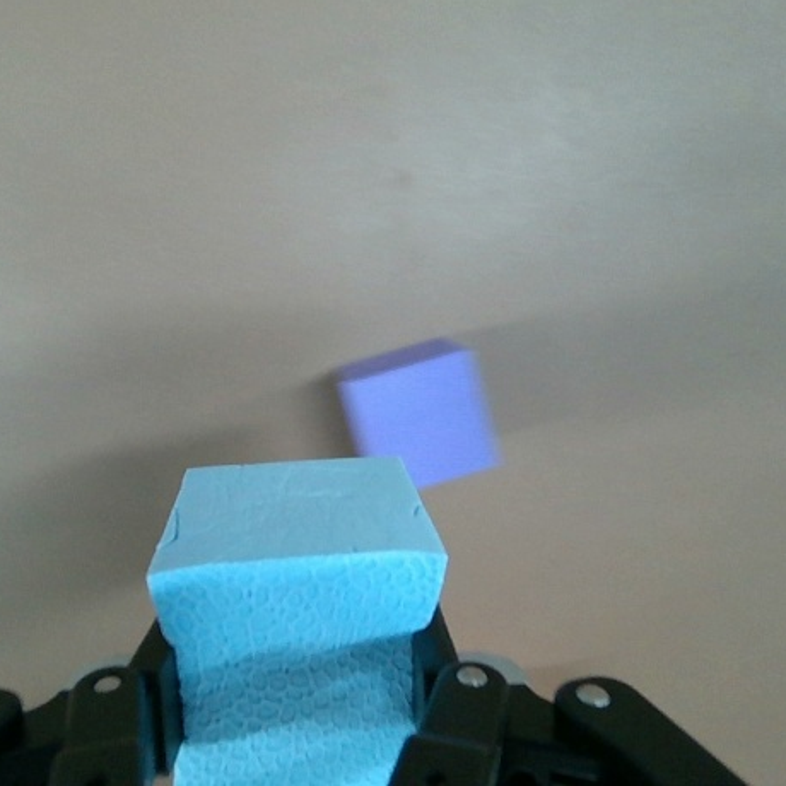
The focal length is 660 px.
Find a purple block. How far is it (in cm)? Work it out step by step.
Pixel: (421, 414)
Edges: (351, 436), (485, 398)
Apparent size = √((485 - 351)² + (436 - 398)²) = 139 px
True size ≈ 6.7 cm
Depth = focal length × true size / apparent size = 660 × 6.7 / 139 = 31.8 cm
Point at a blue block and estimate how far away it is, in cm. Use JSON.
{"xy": [296, 607], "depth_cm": 12.9}
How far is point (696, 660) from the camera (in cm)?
41.6
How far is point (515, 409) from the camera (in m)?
0.379
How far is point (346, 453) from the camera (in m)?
0.374
